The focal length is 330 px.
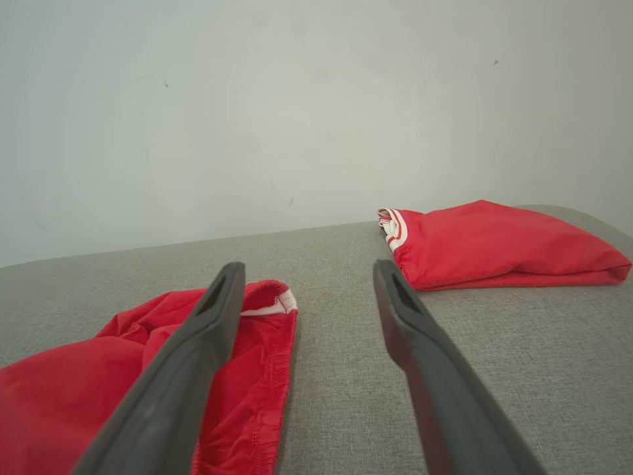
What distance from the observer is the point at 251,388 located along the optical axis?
21.7 cm

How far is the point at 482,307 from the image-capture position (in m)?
0.27

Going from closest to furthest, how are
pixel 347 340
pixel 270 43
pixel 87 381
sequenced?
pixel 87 381 → pixel 347 340 → pixel 270 43

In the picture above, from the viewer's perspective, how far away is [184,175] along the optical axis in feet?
2.01

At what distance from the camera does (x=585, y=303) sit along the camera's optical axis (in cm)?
25.8

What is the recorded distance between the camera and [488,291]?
0.925ft

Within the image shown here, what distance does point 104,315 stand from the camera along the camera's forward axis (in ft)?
1.07

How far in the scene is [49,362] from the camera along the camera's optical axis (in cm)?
20.8

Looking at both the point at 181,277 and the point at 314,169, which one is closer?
the point at 181,277

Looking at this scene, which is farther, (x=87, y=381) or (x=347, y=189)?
(x=347, y=189)

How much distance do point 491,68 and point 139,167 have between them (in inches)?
25.19

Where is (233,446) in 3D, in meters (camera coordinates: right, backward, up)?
(-0.047, -0.183, -0.120)

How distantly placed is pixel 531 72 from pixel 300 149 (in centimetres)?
39.6

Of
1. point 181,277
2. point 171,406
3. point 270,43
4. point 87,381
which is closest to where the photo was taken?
point 171,406

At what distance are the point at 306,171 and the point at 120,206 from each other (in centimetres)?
38.5

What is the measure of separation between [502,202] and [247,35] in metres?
0.53

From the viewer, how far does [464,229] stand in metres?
0.34

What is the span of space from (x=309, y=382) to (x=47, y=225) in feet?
2.41

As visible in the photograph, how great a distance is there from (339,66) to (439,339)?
1.767 ft

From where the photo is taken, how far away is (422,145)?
0.56 metres

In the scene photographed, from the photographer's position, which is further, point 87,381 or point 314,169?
point 314,169

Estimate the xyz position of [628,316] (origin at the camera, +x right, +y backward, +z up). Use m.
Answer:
(0.242, -0.239, -0.061)

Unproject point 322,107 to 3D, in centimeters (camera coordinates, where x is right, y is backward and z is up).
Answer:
(1.0, -54.8, 22.1)
